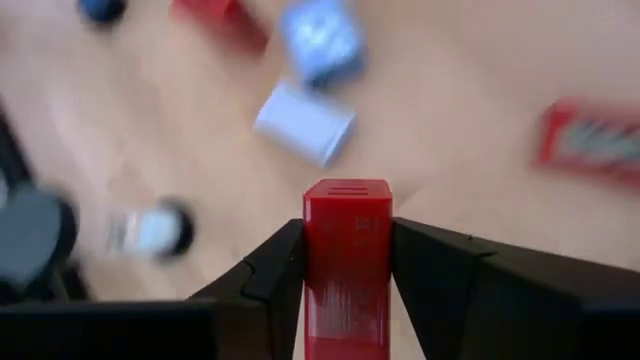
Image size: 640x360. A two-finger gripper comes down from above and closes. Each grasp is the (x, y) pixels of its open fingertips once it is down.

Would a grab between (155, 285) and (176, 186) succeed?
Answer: Yes

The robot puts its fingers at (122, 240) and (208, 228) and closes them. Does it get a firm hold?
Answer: No

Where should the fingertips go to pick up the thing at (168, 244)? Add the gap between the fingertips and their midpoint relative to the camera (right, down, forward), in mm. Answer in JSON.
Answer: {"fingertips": [[154, 271], [161, 198]], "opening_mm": 55, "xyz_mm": [-125, 43, 250]}

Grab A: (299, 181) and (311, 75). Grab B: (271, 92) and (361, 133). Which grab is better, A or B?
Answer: B

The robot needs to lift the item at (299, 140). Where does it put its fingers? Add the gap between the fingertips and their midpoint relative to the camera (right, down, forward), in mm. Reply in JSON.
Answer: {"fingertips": [[259, 106], [359, 146]], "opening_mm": 84, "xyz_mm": [-9, -39, 236]}

